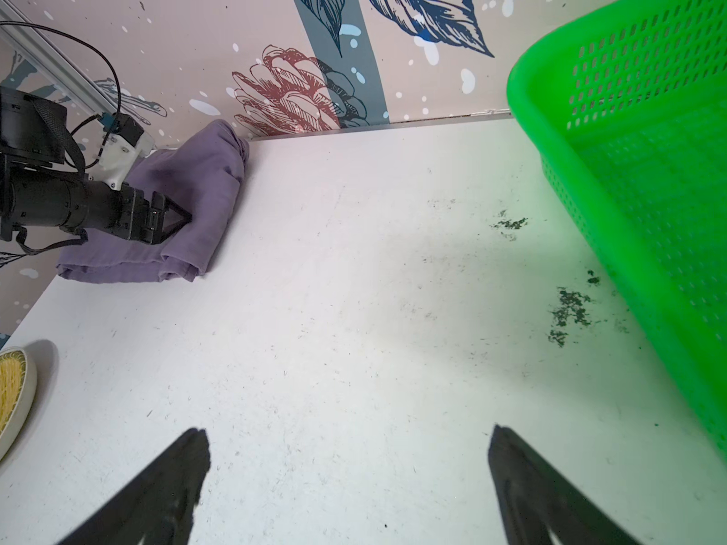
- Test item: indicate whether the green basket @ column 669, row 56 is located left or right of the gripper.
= right
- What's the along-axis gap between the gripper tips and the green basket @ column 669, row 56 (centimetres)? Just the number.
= 24.3
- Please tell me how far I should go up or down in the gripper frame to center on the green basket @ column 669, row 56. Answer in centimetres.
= 12.3 up
